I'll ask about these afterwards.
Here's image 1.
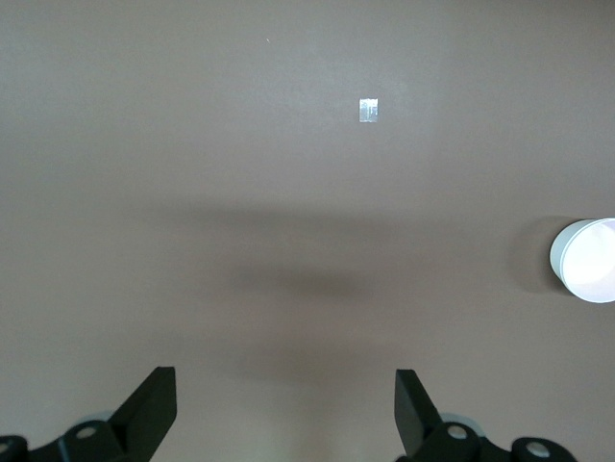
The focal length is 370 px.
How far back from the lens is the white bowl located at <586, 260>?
I'd estimate 52.9 centimetres.

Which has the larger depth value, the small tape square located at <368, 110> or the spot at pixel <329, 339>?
The spot at pixel <329, 339> is farther.

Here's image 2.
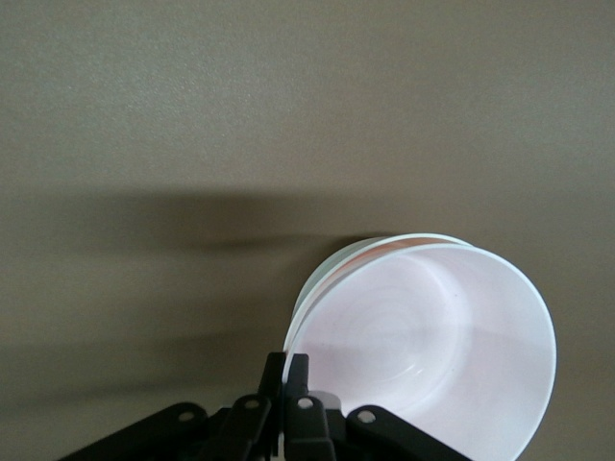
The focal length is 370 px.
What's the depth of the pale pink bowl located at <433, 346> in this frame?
Its depth is about 20.1 centimetres.

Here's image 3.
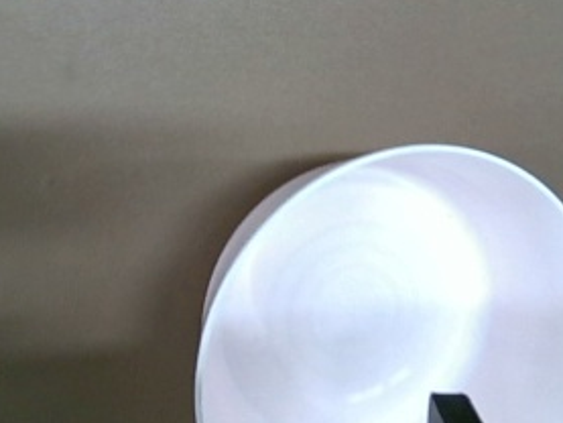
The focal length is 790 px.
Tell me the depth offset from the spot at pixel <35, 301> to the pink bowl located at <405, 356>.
About 3.6 centimetres.

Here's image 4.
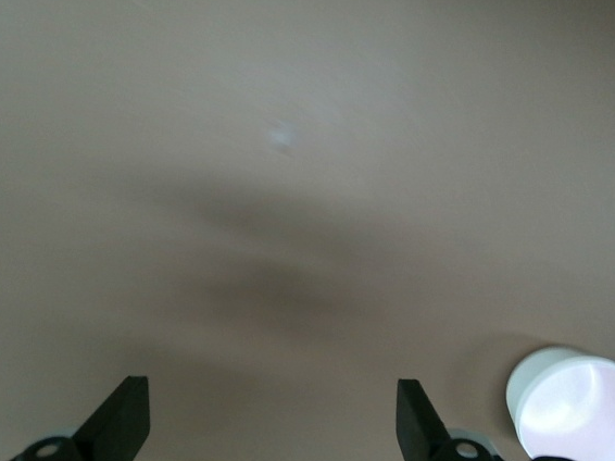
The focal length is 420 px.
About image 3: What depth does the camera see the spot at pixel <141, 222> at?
I'd say 22.5 centimetres.

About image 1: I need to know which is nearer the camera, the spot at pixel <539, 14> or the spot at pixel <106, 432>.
Pretty sure it's the spot at pixel <106, 432>.

